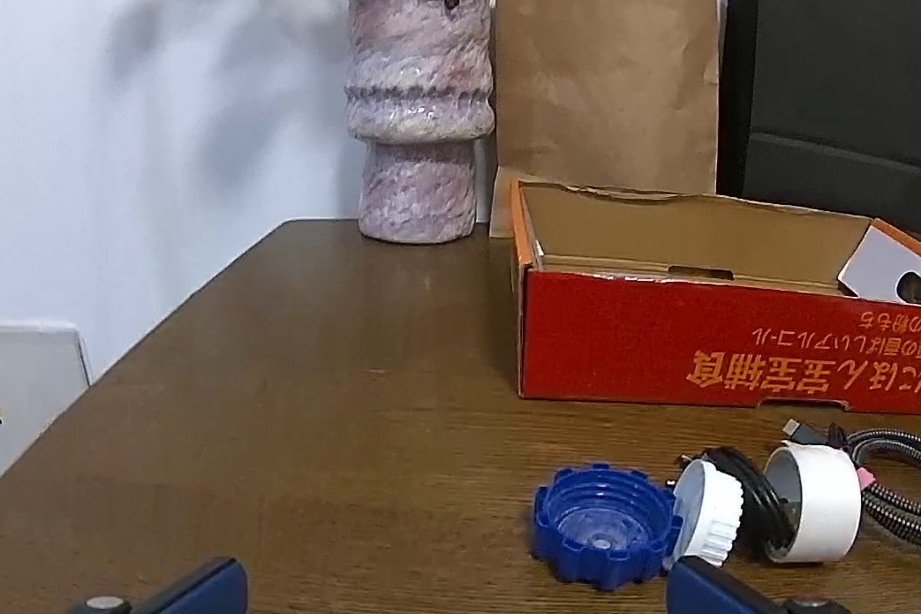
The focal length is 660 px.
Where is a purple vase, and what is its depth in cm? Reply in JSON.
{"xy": [419, 31], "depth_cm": 47.7}
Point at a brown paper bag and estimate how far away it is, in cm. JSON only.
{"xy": [606, 55], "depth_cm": 52.4}
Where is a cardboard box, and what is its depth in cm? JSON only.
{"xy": [684, 298], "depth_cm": 30.5}
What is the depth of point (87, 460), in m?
0.289
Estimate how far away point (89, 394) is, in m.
0.346
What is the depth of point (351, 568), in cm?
23.7
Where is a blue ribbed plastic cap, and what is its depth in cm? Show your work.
Location: (606, 526)
Edges: (533, 511), (674, 542)
Size in the image = √((674 − 533)² + (542 − 511)²) = 144 px
Physical size ≈ 5.3 cm
Depth = focal length × physical size ÷ size in the image = 660 × 5.3 ÷ 144 = 24.3 cm
